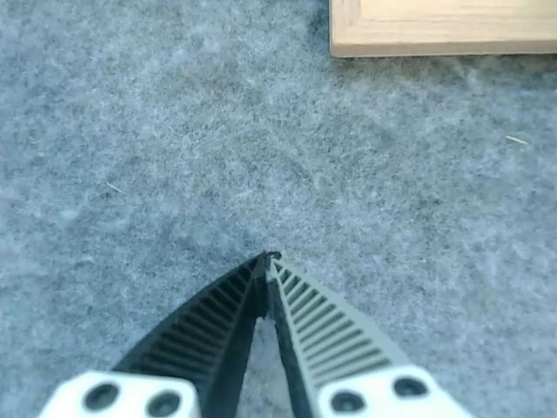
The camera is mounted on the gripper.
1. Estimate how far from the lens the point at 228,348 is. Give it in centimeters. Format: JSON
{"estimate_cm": 9.2}
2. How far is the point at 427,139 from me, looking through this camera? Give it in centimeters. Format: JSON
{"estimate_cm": 13.3}
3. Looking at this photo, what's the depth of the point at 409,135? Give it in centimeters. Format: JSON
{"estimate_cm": 13.4}
